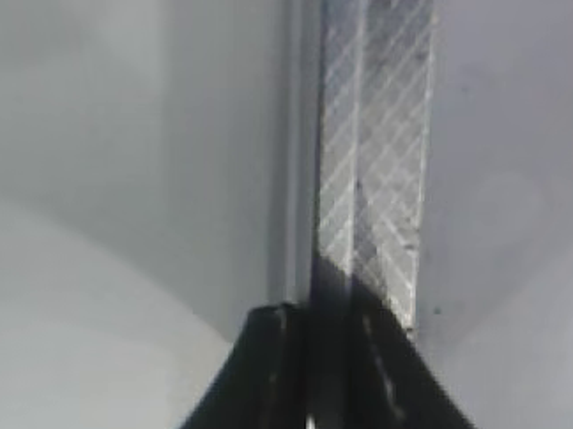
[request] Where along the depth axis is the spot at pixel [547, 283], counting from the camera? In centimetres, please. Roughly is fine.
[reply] That's 13 centimetres.
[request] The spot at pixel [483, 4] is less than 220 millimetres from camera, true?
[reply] Yes.
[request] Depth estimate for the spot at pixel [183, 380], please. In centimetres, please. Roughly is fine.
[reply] Roughly 14 centimetres.
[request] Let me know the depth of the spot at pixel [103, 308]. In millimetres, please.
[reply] It's about 128 millimetres away.
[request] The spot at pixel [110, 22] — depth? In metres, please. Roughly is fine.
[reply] The depth is 0.11 metres.
